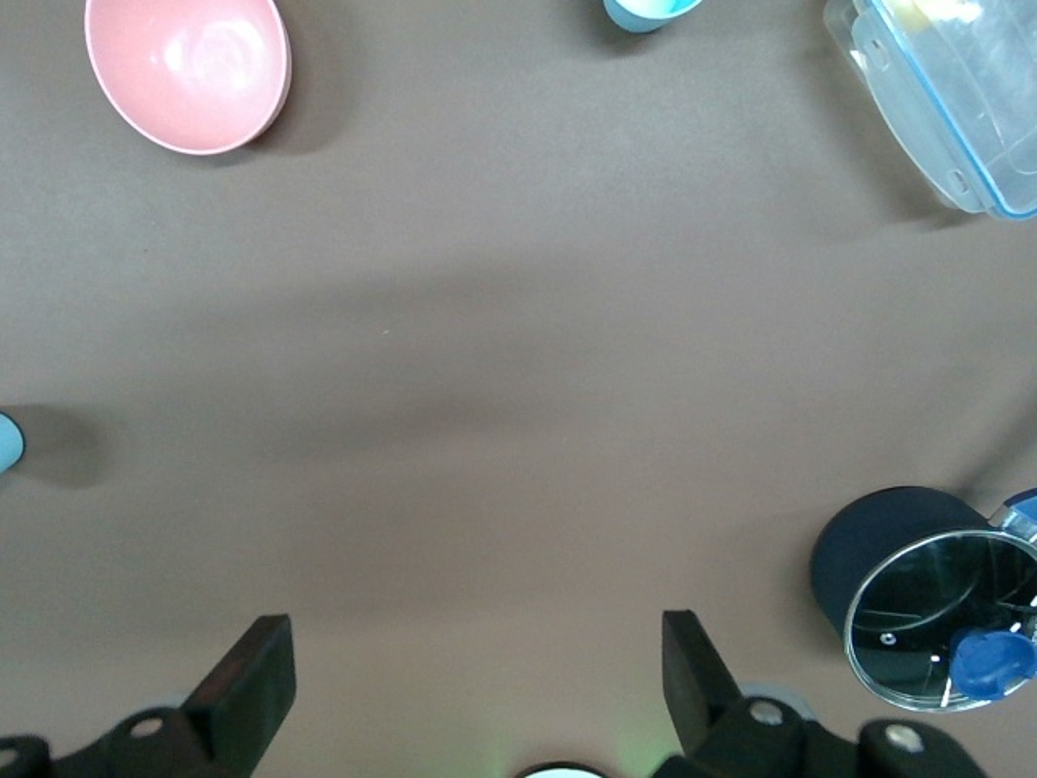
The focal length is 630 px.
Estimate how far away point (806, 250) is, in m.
0.492
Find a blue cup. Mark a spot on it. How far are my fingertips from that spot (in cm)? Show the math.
Where the fingertips would meet: pixel (481, 619), depth ≈ 16.4 cm
Blue cup: pixel (12, 444), depth ≈ 55.4 cm
Forward = object depth - fingertip depth = 55.4 - 16.4 = 39.0 cm
Right of the fingertips ≈ -44.5 cm
Down from the fingertips ≈ -1.2 cm
Distance = √(forward² + right² + down²) = √(39.0² + (-44.5)² + (-1.2)²) = 59.2 cm
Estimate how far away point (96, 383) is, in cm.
54.9
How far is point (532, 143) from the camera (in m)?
0.476
